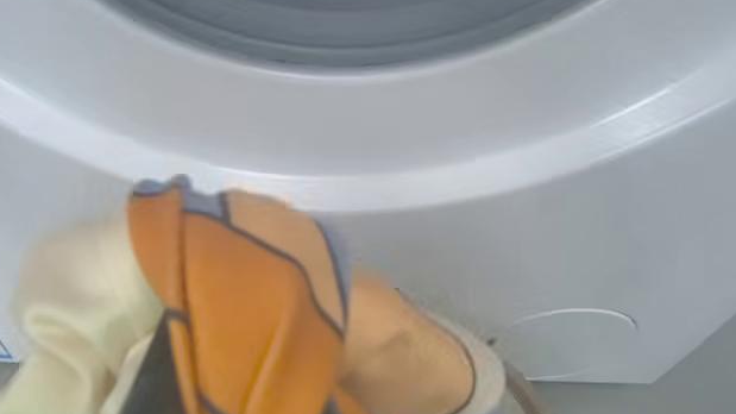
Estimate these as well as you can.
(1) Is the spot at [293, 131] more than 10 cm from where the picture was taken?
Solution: yes
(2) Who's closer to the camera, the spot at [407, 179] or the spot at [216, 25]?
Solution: The spot at [216, 25], I think.
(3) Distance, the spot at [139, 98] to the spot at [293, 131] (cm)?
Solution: Estimated: 7.7 cm.
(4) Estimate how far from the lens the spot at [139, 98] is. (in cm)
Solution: Depth: 26.1 cm.
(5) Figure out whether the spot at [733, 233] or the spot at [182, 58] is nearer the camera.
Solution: Looks like the spot at [182, 58].
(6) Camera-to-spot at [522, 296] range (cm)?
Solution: I'd estimate 39.6 cm.
